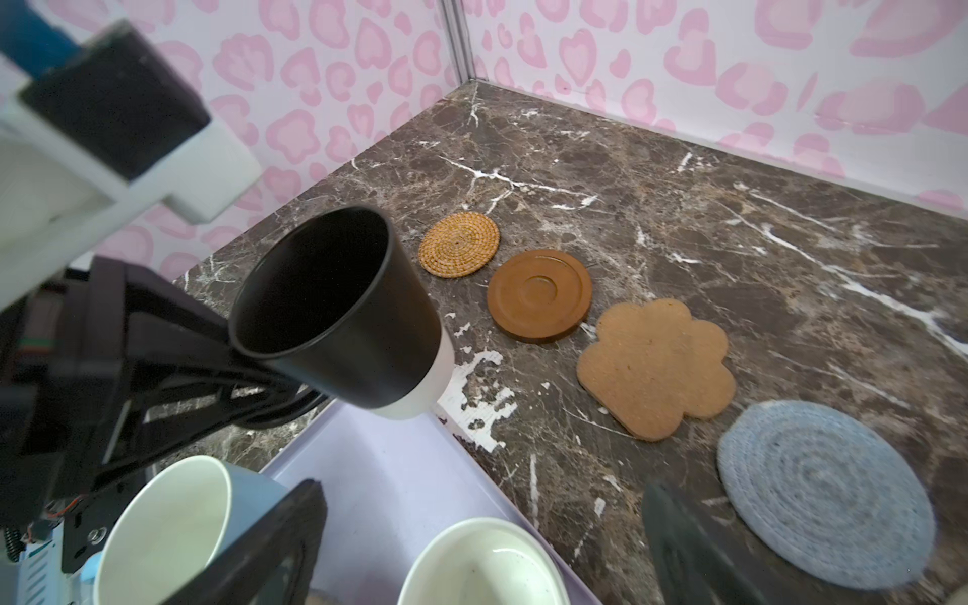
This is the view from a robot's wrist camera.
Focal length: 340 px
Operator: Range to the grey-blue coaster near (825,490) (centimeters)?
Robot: roughly 22.1 cm
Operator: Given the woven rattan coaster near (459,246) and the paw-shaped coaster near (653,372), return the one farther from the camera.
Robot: the woven rattan coaster
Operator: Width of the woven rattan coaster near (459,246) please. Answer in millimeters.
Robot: roughly 105 mm
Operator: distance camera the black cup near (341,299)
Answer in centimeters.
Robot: roughly 22.1 cm
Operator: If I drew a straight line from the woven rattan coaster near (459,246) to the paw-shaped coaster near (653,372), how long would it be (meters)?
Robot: roughly 0.255 m
